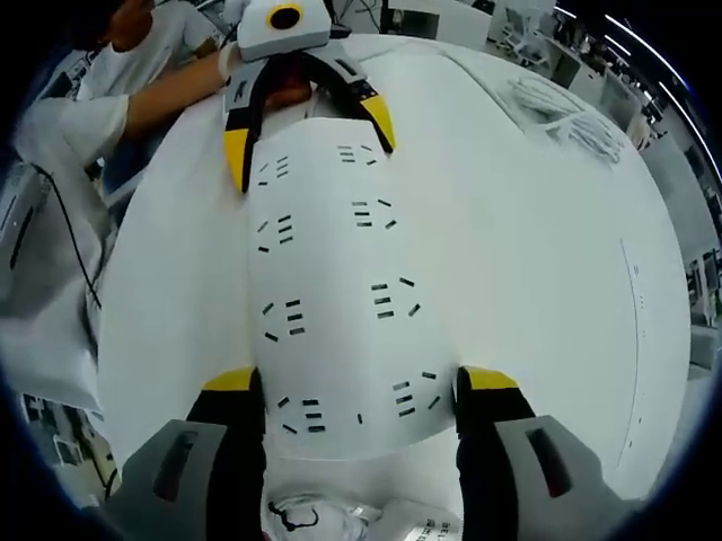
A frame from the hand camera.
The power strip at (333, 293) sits 10.7 centimetres from the camera.
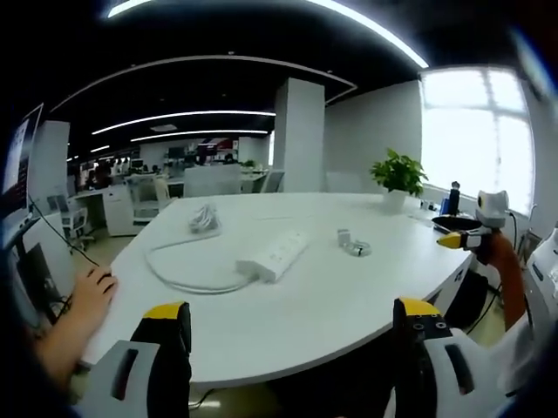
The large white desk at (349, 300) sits 28.9 centimetres from the camera.
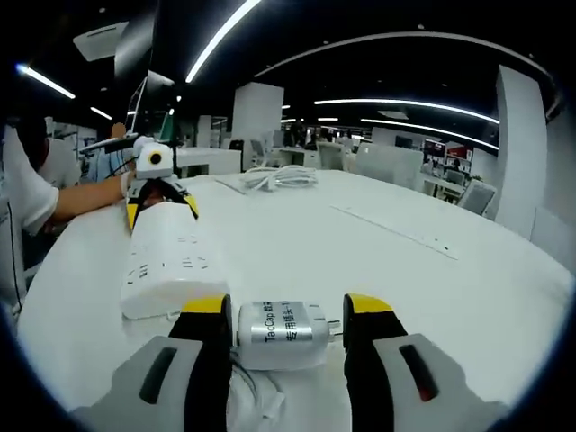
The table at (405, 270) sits 19.5 centimetres from the camera.
